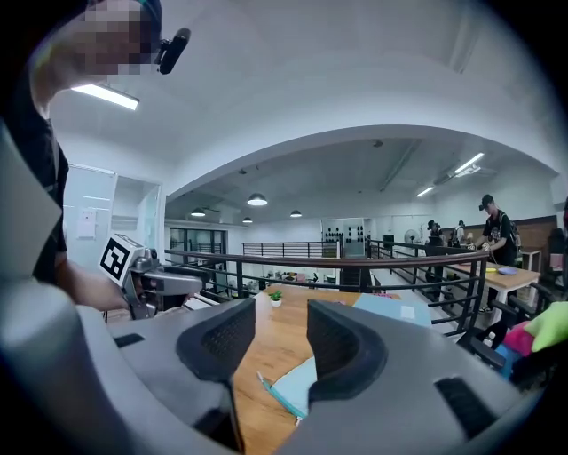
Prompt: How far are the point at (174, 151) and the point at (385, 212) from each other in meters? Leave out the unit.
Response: 6.86

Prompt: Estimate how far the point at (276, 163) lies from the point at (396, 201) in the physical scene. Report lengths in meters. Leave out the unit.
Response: 4.78

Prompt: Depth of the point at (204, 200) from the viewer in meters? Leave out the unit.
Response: 4.71

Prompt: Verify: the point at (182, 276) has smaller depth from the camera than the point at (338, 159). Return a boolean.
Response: true

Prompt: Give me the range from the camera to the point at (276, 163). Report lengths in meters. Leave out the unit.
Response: 3.48

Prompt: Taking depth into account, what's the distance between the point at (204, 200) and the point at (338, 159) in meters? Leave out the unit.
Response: 4.86

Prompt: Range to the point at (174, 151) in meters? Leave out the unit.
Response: 2.12

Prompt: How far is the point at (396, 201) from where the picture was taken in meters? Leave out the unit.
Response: 4.34

